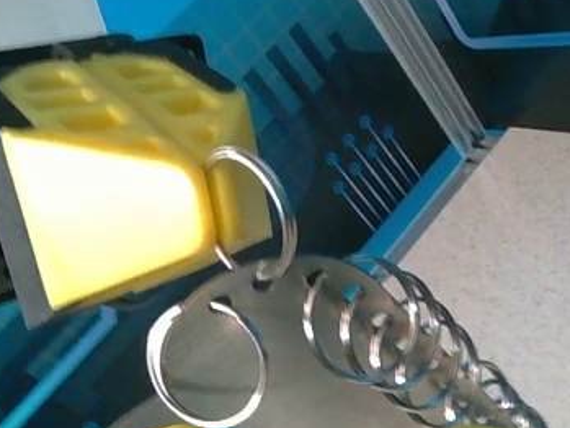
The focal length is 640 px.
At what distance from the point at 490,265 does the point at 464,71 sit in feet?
0.97

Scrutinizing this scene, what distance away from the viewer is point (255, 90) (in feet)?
2.66

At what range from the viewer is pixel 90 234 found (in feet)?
0.39

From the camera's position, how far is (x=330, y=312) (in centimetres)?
11.4

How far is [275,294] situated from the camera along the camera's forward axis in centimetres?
11.1

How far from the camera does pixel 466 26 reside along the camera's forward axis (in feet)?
2.66

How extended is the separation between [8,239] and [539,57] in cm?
74.2

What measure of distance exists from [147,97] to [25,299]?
5.2cm

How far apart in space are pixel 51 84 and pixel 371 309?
0.08 m

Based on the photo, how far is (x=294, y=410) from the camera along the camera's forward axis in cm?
11.6

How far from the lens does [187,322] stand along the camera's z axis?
0.356 feet

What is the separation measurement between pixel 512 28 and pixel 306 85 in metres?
0.27

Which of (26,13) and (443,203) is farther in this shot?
(443,203)

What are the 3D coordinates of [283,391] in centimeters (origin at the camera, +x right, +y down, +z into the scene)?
(0.0, 3.2, 11.4)

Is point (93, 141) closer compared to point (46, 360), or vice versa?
point (93, 141)

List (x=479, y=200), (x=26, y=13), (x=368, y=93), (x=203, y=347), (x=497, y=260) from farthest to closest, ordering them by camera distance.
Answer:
(x=368, y=93) → (x=479, y=200) → (x=497, y=260) → (x=26, y=13) → (x=203, y=347)

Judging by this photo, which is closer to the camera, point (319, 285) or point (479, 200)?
point (319, 285)

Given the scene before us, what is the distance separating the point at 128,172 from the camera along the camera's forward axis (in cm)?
11.3

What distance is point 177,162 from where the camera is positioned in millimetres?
111

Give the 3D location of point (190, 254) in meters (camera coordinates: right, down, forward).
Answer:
(-0.017, 0.007, 0.114)

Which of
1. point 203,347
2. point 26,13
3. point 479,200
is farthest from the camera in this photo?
point 479,200

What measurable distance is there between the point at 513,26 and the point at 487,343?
37.4cm

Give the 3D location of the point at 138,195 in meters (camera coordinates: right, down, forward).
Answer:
(-0.026, -0.003, 0.113)
